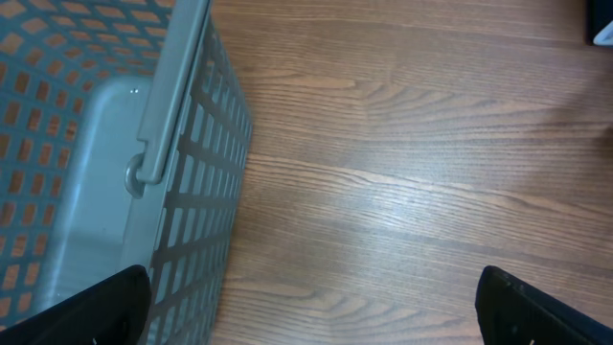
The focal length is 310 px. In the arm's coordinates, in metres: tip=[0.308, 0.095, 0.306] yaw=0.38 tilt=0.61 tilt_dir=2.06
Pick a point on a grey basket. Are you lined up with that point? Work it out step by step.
Grey basket: at (118, 216)
Where the gripper would land, going straight down: (324, 236)
Gap right in the image ≈ -0.283 m
Gap up in the image ≈ 0.022 m
Image right, in the arm's axes = (cos(yaw), sin(yaw)) = (cos(0.38), sin(0.38)) = (0.929, 0.371)
Image up, in the arm's axes = (-sin(yaw), cos(yaw)) = (-0.371, 0.929)
Move = gap right * image right + gap up * image up = -0.283 * (0.929, 0.371) + 0.022 * (-0.371, 0.929) = (-0.271, -0.085) m
Goal = tip + move = (0.308, 0.095) + (-0.271, -0.085) = (0.037, 0.010) m
Distance to move = sqrt((-0.271)^2 + (-0.085)^2) = 0.284 m
Lined up (within 0.02 m)? 0.284 >= 0.02, so no
